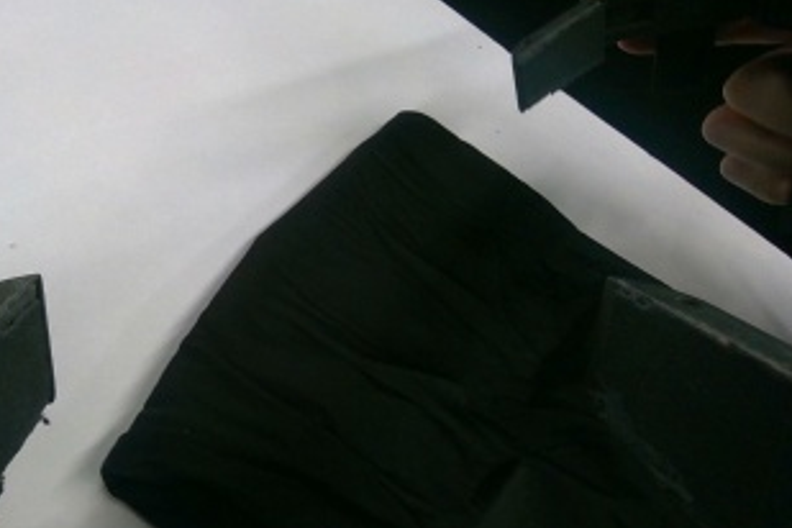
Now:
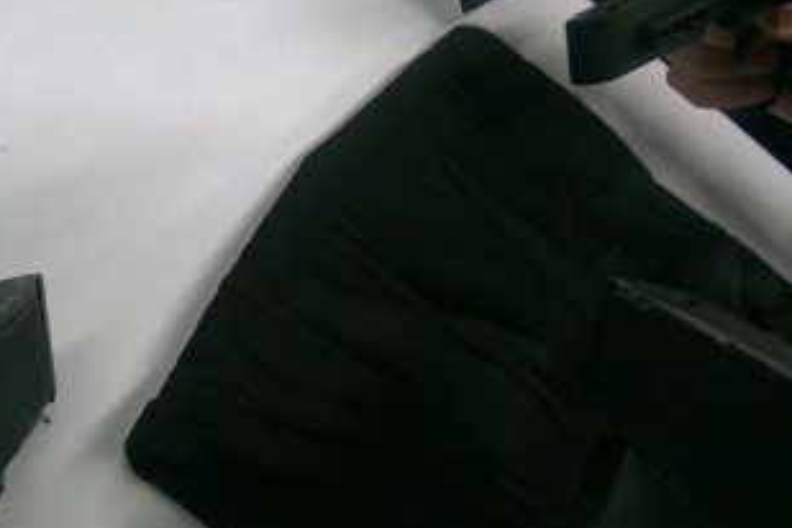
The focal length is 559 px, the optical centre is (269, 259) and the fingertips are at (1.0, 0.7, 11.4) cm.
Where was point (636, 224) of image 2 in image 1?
[564, 274]
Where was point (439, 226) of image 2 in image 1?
[371, 289]
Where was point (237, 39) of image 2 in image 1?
[205, 142]
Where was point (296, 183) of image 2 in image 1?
[246, 260]
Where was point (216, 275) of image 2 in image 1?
[178, 337]
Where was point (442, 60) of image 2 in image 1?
[383, 145]
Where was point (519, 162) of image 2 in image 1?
[451, 229]
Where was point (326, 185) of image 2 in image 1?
[270, 261]
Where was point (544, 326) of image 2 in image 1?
[464, 369]
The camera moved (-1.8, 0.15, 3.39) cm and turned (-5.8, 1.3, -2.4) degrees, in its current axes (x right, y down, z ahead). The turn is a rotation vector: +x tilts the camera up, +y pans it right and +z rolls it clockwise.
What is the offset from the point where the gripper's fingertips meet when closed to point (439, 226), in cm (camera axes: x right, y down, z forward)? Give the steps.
Same point in image 1: (371, 289)
Lens distortion: small
Corrected for the turn = (371, 289) rotated by (5.8, -1.3, 2.4) degrees = (358, 236)
Parallax in x = 358 - 439 = -81 px
Pixels from centre = 358 - 269 = 89 px
Depth = (focal length * move right - pixels from centre * move ahead) / parallax = (559 * (-1.8) - 89 * 3.39) / (-81) = (-1006.2 - 301.71) / (-81) = -1307.91 / (-81) = 16.1 cm
Right of the camera = (x - centre x) * depth / focal length = (439 - 269) * 16.1 / 559 = 4.9 cm
Down from the camera = (y - centre y) * depth / focal length = (226 - 259) * 16.1 / 559 = -1.0 cm
Offset = (right, down, depth) - fingertips = (4.9, -1.0, 16.1) - (1.0, 0.7, 11.4) = (3.9, -1.7, 4.7) cm
Between the fingers? no
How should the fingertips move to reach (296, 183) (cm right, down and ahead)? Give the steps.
Same point in image 1: (246, 260)
Lens distortion: small
Corrected for the turn = (246, 260) rotated by (5.8, -1.3, 2.4) degrees = (234, 202)
Parallax in x = 234 - 296 = -62 px
Pixels from centre = 234 - 269 = -35 px
Depth = (focal length * move right - pixels from centre * move ahead) / parallax = (559 * (-1.8) - (-35) * 3.39) / (-62) = (-1006.2 - (-118.65)) / (-62) = -887.55 / (-62) = 14.3 cm
Right of the camera = (x - centre x) * depth / focal length = (296 - 269) * 14.3 / 559 = 0.7 cm
Down from the camera = (y - centre y) * depth / focal length = (183 - 259) * 14.3 / 559 = -1.9 cm
Offset = (right, down, depth) - fingertips = (0.7, -1.9, 14.3) - (1.0, 0.7, 11.4) = (-0.3, -2.6, 2.9) cm
Between the fingers? no
